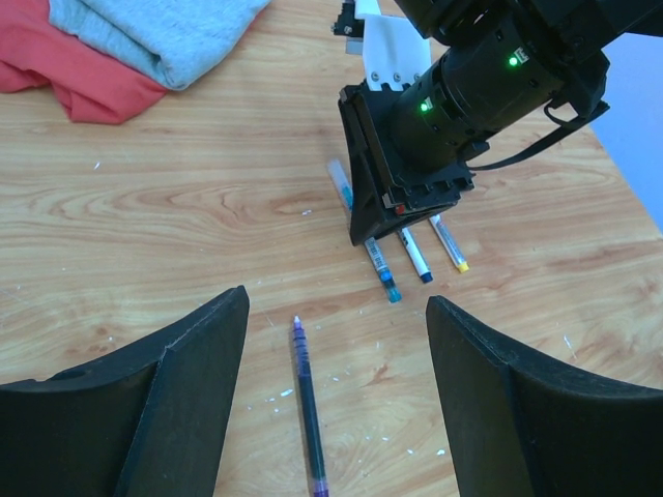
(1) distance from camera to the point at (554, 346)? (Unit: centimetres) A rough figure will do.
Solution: 39 centimetres
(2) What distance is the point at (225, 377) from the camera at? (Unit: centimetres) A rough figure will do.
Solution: 12 centimetres
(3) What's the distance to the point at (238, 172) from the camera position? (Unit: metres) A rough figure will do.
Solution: 0.35 metres
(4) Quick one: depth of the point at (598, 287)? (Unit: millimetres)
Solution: 456 millimetres
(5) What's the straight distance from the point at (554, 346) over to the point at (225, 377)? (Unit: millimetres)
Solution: 367 millimetres
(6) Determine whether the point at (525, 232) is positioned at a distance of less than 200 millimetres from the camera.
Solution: no
